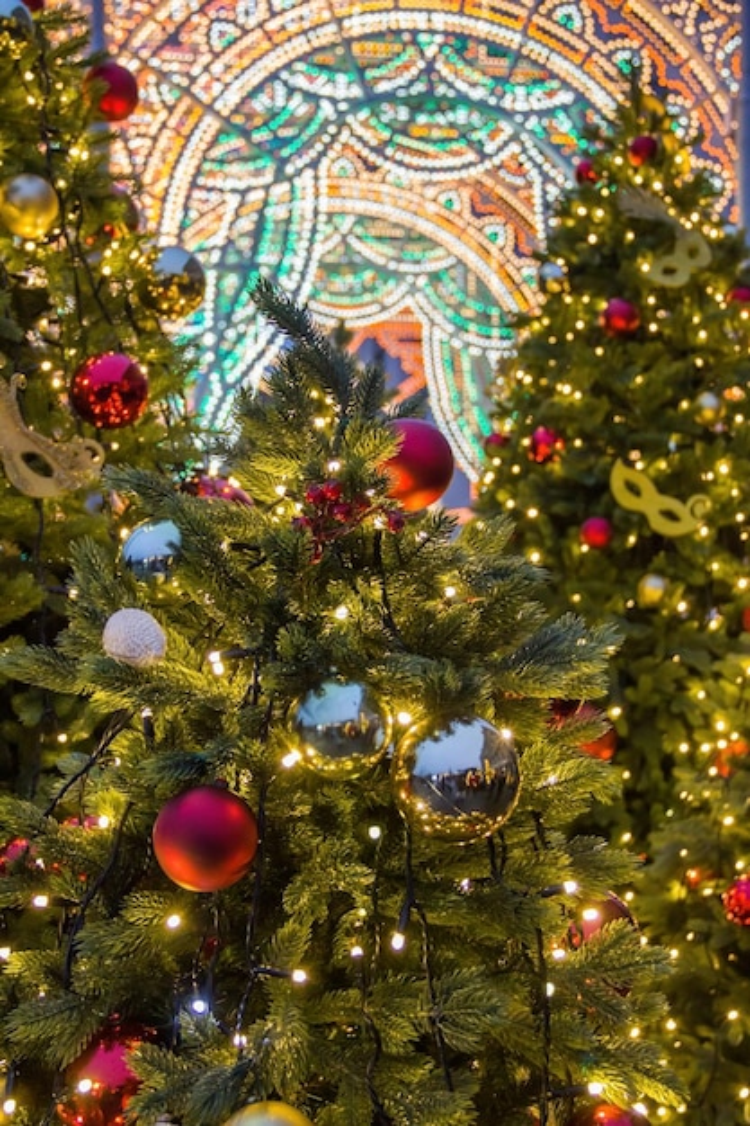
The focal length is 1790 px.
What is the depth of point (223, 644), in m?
1.56
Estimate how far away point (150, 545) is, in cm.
169.3
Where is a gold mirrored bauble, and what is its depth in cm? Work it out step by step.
Position in the image: (457, 779)
Endpoints: (396, 788), (517, 768)
Apparent size = √((517 - 396)² + (788 - 768)²) = 123 px
Actual size ≈ 9.5 cm
Distance = focal length · actual size / apparent size = 1790 · 9.5 / 123 = 138.3 cm
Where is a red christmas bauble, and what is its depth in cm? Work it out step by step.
Position in the image: (205, 839)
Endpoints: (175, 882), (236, 795)
Apparent size = √((236 - 175)² + (882 - 795)²) = 106 px
Actual size ≈ 8.0 cm
Distance = focal length · actual size / apparent size = 1790 · 8.0 / 106 = 135.1 cm
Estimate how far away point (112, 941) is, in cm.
141.4
